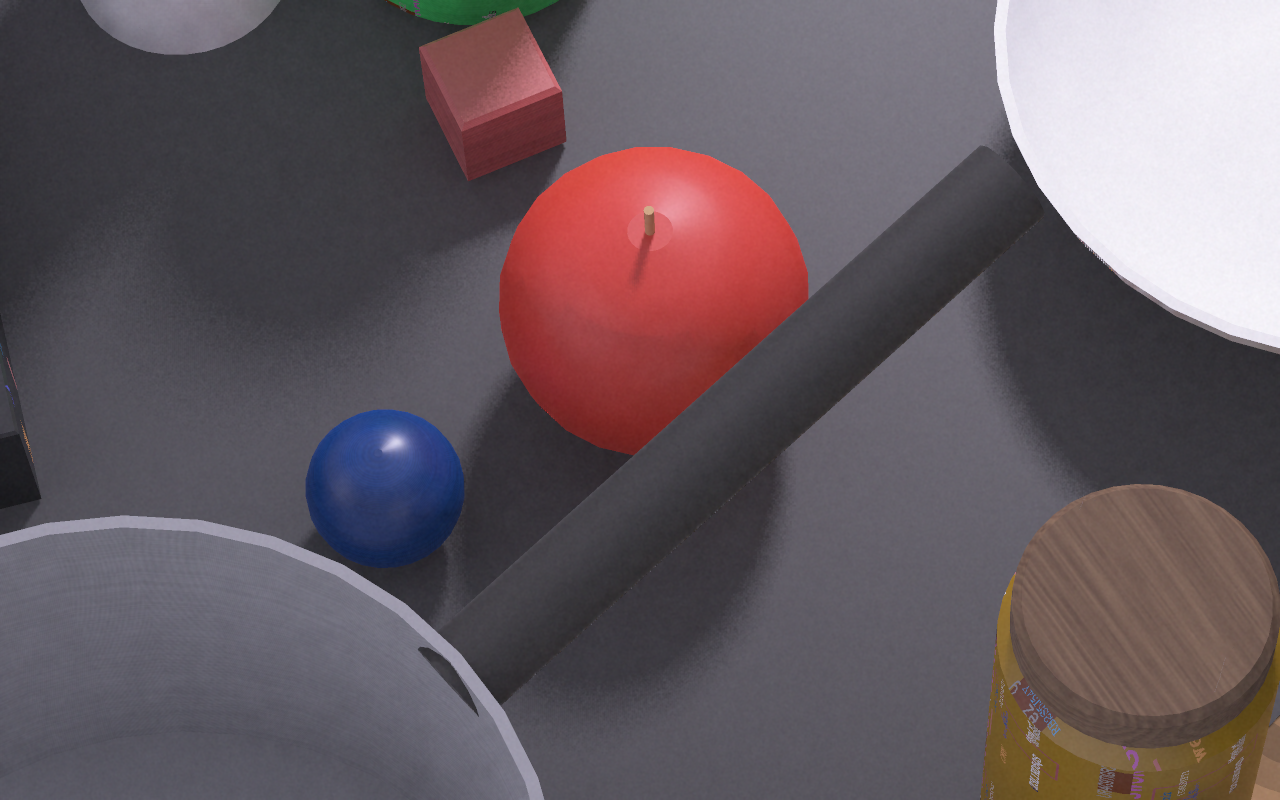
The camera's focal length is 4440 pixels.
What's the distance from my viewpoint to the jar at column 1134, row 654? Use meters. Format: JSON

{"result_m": 0.949}

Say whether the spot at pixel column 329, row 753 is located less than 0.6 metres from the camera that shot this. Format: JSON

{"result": false}

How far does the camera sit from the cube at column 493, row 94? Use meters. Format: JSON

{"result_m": 1.153}

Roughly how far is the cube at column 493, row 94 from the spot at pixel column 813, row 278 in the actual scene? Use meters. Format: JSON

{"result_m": 0.096}

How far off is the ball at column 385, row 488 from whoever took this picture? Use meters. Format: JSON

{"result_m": 1.091}

